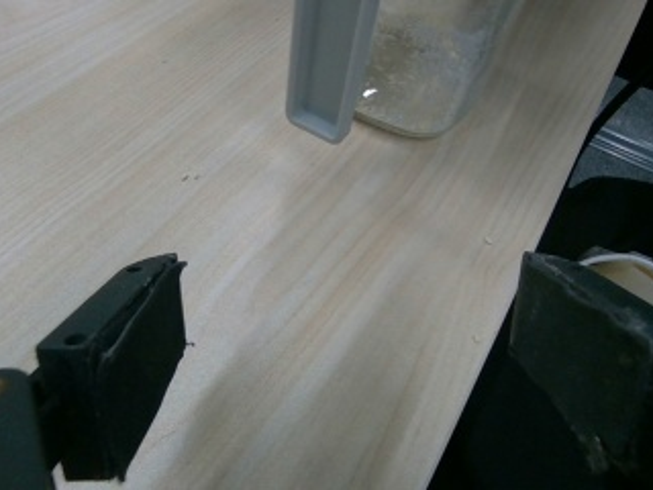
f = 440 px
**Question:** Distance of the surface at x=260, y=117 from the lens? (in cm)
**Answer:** From the lens, the surface at x=260, y=117 is about 18.0 cm away.

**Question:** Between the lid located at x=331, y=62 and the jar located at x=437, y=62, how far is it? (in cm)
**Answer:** Straight-line distance, the jar located at x=437, y=62 to the lid located at x=331, y=62: 5.2 cm.

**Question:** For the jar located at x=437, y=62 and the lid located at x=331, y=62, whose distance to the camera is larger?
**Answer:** Given the jar located at x=437, y=62 and the lid located at x=331, y=62, the farther one from the lens is the jar.

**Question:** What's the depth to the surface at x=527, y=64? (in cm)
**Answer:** The distance from the camera to the surface at x=527, y=64 is 21.9 cm.

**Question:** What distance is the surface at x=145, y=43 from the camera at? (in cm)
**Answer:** The distance between the lens and the surface at x=145, y=43 is 19.8 cm.

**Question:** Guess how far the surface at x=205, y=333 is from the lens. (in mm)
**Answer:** From the viewpoint of this photo, the surface at x=205, y=333 is 130 mm away.

